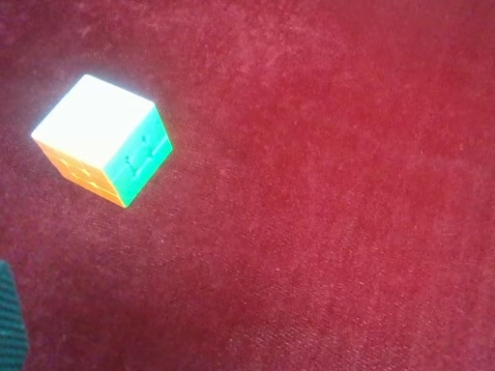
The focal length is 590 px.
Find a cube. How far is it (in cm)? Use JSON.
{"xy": [102, 139], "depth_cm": 37.5}
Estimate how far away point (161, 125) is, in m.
0.41
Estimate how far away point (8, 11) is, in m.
0.52
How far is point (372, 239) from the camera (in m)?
0.39
